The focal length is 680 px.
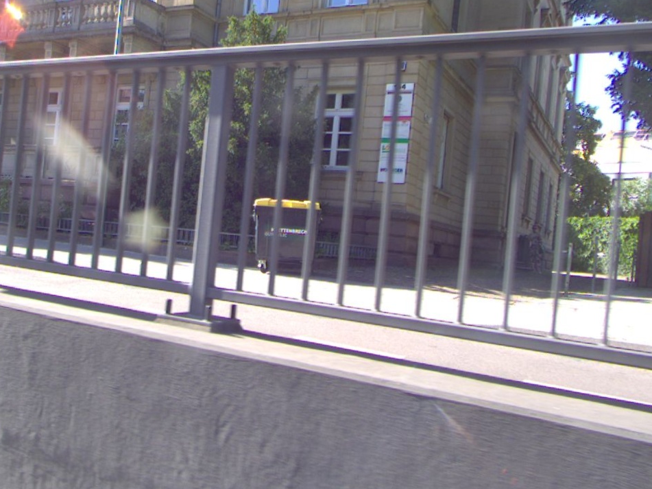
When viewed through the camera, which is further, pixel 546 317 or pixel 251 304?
pixel 546 317

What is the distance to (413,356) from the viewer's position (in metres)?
6.06

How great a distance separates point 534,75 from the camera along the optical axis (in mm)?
2106

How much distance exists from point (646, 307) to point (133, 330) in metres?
9.30

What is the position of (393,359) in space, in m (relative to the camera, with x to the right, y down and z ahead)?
(0.55, 0.93, 5.88)

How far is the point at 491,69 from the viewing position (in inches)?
85.5

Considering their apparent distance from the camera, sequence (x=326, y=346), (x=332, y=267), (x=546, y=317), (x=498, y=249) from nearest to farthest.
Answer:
(x=326, y=346)
(x=546, y=317)
(x=332, y=267)
(x=498, y=249)

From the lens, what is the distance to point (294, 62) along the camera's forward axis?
2375mm

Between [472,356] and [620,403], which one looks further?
[472,356]

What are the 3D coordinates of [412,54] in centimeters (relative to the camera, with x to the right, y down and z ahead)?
(26, -58, 219)

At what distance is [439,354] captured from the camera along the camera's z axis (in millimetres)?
6377

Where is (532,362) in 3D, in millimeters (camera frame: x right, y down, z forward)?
(1816, 1019, 6439)

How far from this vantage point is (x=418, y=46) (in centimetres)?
220

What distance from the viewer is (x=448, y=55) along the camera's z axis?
2162 millimetres

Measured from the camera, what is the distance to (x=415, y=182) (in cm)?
1670

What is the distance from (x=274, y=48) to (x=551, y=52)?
89 centimetres

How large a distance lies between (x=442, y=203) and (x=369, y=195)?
3555mm

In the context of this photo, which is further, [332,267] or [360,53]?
[332,267]

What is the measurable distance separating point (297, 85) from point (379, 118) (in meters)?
14.4

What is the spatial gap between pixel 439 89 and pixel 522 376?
4075 mm

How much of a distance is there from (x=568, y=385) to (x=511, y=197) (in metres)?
19.0

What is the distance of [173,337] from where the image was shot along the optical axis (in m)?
5.71

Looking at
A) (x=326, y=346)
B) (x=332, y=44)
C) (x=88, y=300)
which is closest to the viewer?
(x=332, y=44)
